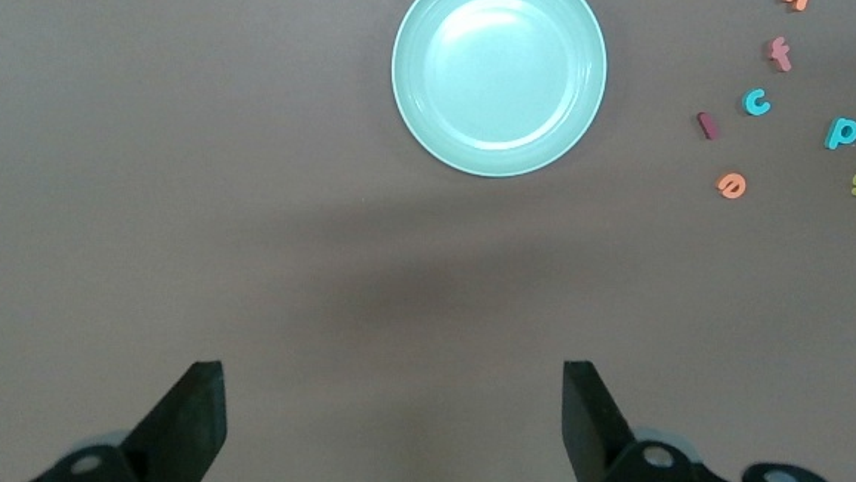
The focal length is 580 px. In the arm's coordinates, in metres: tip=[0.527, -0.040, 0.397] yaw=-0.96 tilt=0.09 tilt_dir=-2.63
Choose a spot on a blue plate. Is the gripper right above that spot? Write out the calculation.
Blue plate: pixel (497, 62)
Going straight down, the gripper lands at: (424, 150)
Error right in the picture ≈ 0.070 m
Error up in the picture ≈ 0.079 m
Picture right, in the arm's axes = (cos(yaw), sin(yaw)) = (cos(-0.96), sin(-0.96)) = (0.574, -0.819)
Picture up, in the arm's axes = (-sin(yaw), cos(yaw)) = (0.819, 0.574)
Move = error right * picture right + error up * picture up = 0.070 * (0.574, -0.819) + 0.079 * (0.819, 0.574) = (0.105, -0.012) m
Target = tip + move = (0.527, -0.040) + (0.105, -0.012) = (0.632, -0.052) m
Distance to move = sqrt(0.105^2 + (-0.012)^2) = 0.106 m
Lined up (within 0.02 m)? 0.106 >= 0.02, so no
